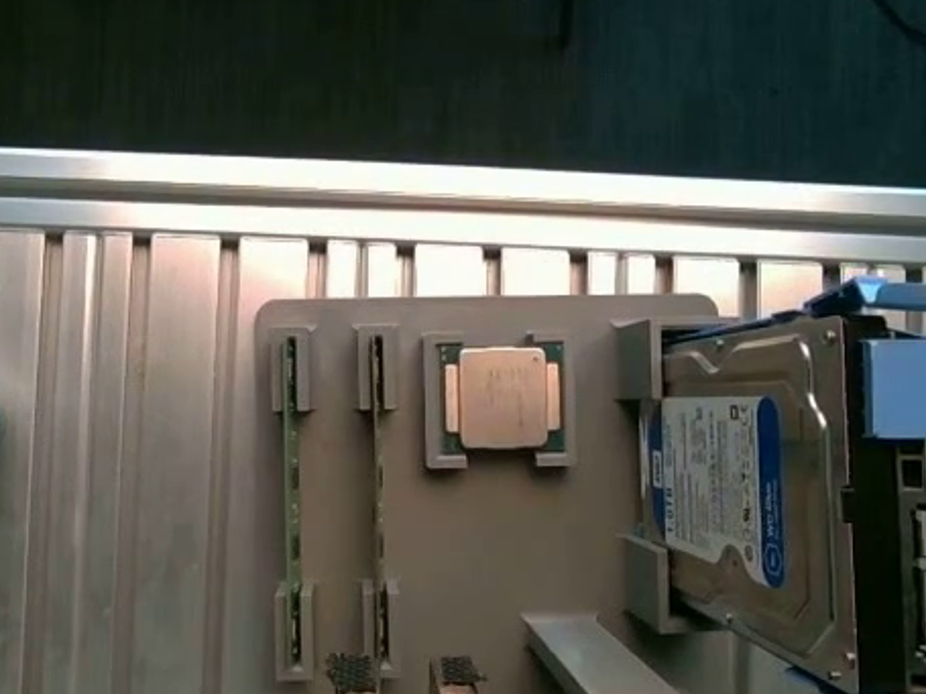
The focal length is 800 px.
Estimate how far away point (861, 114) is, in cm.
126.2
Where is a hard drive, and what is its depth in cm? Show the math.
Pixel: (790, 422)
Edges: (785, 660), (792, 314)
Span in pixels = sqrt((792 - 785)^2 + (660 - 314)^2) = 346 px
Real span ≈ 10.4 cm
Depth = focal length * real span / span in pixels = 800 * 10.4 / 346 = 24.0 cm
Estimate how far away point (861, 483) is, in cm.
20.9
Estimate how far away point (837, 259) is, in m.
0.37
